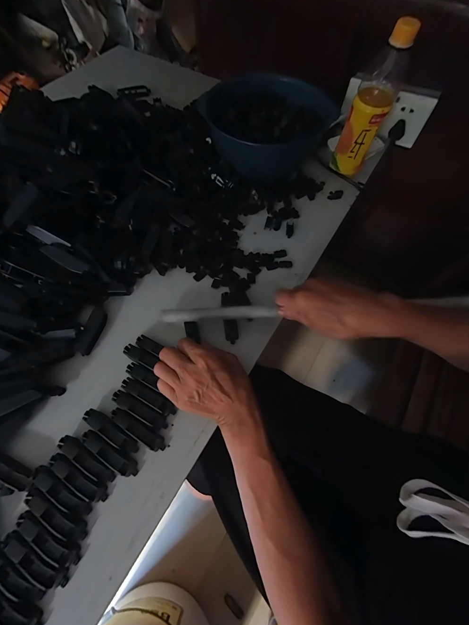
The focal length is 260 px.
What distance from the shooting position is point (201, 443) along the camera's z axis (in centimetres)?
31.1

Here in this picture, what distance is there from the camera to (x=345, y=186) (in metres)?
0.52

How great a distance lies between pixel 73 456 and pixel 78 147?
40.7 cm

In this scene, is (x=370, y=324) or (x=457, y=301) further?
(x=457, y=301)

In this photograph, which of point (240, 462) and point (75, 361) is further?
point (75, 361)

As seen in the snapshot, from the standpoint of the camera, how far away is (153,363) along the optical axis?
0.34m

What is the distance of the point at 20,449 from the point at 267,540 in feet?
0.98

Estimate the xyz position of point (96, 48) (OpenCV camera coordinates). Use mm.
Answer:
(-801, -1532, 1542)

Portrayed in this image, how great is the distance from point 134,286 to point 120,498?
0.900 ft

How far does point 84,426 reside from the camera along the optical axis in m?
0.31

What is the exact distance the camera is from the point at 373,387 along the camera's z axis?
2.527 feet

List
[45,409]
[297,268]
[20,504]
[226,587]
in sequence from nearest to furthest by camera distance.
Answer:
[20,504]
[45,409]
[297,268]
[226,587]

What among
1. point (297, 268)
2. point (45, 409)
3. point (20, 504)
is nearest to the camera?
point (20, 504)

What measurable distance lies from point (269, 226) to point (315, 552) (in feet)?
1.47

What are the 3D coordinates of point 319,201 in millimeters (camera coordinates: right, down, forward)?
(162, -211, 508)

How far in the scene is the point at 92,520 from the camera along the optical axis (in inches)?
10.90

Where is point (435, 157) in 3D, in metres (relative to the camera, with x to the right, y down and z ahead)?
(0.451, -0.348, 0.607)

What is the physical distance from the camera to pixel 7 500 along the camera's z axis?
0.27 metres

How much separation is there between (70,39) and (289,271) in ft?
6.57

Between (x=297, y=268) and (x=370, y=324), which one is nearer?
(x=370, y=324)

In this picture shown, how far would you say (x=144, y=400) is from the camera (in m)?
0.32

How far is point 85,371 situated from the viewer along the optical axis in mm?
347

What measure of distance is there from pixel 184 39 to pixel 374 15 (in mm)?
2101
